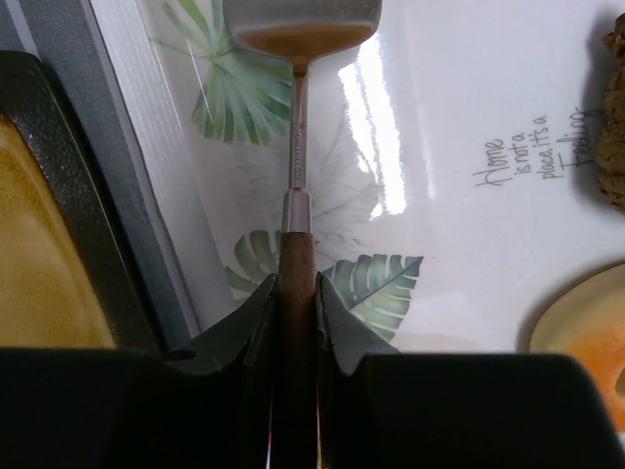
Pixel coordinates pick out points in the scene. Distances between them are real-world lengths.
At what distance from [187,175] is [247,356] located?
0.133 meters

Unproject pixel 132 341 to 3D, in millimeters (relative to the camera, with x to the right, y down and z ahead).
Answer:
(-88, 52, 190)

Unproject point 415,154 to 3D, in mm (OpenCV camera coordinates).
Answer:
(49, -38, 185)

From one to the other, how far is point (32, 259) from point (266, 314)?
0.154m

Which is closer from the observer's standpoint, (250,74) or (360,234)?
(250,74)

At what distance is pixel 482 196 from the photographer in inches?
7.52

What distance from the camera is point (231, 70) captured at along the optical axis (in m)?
0.175

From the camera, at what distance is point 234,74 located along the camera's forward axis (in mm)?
175

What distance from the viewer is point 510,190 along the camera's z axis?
0.624 feet

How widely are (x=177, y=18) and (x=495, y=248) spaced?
0.185 m

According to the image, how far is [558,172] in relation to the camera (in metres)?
0.188

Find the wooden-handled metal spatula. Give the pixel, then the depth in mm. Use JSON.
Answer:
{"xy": [301, 19], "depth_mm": 134}

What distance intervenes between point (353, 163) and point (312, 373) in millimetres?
108

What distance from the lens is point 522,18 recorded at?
17.0 cm

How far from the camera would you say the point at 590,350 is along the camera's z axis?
0.588 ft

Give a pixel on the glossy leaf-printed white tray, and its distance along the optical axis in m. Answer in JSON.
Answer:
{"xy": [465, 244], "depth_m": 0.198}

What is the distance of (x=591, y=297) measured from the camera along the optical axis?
187 mm

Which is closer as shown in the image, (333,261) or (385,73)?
(385,73)
